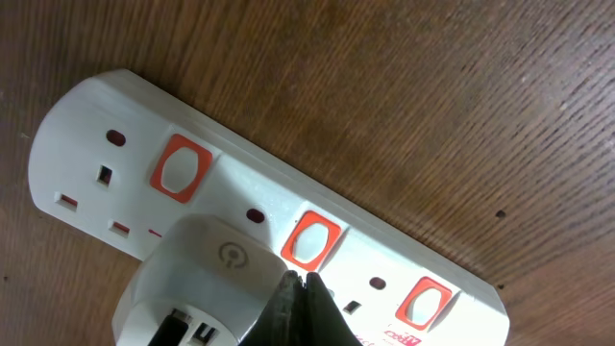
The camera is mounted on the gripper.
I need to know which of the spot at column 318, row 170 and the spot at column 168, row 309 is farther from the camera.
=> the spot at column 318, row 170
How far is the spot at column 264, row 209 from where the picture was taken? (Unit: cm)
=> 11.6cm
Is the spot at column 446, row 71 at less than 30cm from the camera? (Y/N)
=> Y
